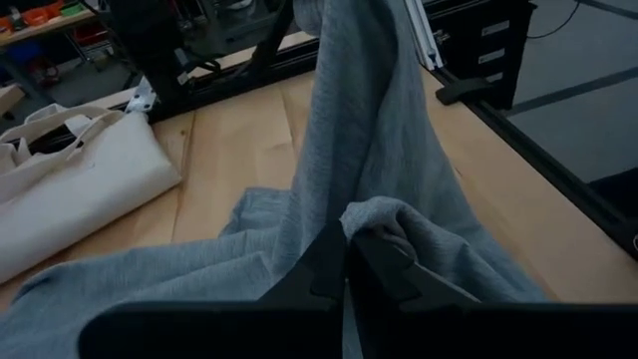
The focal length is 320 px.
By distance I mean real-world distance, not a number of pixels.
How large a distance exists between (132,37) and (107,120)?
12.8 centimetres

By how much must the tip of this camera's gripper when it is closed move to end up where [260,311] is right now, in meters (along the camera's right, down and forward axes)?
(-0.017, -0.005, -0.075)

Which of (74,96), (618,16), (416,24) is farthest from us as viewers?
(74,96)

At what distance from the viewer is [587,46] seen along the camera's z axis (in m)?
1.801

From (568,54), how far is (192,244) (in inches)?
89.10

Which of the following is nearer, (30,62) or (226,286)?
(226,286)

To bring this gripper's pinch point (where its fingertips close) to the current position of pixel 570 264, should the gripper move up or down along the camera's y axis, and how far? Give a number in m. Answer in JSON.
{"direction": "down", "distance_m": 0.035}

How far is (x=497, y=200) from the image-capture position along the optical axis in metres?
0.259

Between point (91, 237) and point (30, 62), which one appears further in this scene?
point (30, 62)

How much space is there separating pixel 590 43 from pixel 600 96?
54.4 cm

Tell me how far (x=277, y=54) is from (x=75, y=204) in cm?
35.1

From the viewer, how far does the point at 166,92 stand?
48.8cm

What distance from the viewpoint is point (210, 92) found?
502 millimetres

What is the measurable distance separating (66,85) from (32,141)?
12.444 feet

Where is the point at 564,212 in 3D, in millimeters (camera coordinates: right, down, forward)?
(182, 23, 238)

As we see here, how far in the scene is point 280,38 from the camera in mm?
473

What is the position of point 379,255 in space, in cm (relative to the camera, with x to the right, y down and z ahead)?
(1.4, 1.8, 7.9)

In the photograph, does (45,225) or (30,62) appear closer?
(45,225)

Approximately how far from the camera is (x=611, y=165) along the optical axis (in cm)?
122.1

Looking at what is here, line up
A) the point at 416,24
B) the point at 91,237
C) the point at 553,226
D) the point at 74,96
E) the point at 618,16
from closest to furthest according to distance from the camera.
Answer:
the point at 553,226 → the point at 91,237 → the point at 416,24 → the point at 618,16 → the point at 74,96

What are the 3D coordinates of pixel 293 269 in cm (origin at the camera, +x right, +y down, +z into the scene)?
(-0.6, 1.9, 7.0)

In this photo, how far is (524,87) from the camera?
168.3 cm

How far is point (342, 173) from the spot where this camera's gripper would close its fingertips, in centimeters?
4.3

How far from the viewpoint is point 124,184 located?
34.8 cm

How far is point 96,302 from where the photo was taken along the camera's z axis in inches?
10.66

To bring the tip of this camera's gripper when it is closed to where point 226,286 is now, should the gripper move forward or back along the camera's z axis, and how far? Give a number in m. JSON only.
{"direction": "forward", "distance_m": 0.140}
